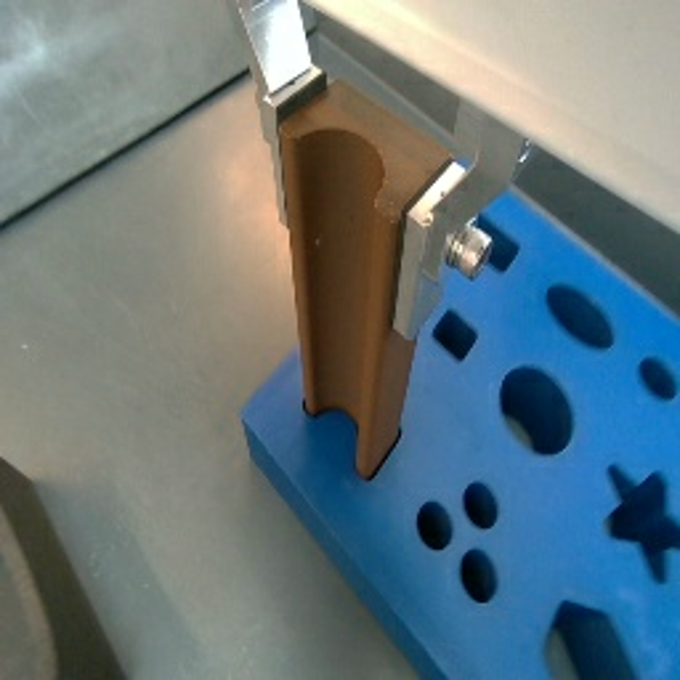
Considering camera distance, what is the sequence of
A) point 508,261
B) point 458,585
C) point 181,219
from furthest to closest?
1. point 181,219
2. point 508,261
3. point 458,585

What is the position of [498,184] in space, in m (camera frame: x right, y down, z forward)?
(0.039, -0.028, 0.098)

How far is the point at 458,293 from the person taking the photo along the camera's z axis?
270mm

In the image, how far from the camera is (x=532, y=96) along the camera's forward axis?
71 mm

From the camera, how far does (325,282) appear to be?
0.519 feet

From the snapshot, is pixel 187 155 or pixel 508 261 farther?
pixel 187 155

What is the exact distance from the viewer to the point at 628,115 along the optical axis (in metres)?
0.062

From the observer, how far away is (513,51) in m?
0.072

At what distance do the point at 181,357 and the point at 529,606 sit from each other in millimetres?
243

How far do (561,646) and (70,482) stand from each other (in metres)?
0.302

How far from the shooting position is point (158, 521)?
0.823 ft

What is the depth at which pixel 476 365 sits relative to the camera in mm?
249

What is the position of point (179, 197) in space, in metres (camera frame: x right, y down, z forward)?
(-0.135, -0.094, 0.363)

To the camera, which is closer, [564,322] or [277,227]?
[564,322]

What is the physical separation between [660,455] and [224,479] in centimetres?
25.5

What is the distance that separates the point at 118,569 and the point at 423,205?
0.772 feet

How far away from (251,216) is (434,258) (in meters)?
0.274

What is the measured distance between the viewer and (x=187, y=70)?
0.407 m

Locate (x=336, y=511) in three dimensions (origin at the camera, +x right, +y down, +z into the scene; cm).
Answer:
(0.2, 6.5, 21.0)

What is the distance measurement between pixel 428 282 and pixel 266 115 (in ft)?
0.204

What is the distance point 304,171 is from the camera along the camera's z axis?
0.129 m

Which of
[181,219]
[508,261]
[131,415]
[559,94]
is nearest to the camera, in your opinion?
[559,94]

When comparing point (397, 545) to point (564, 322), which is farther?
point (564, 322)
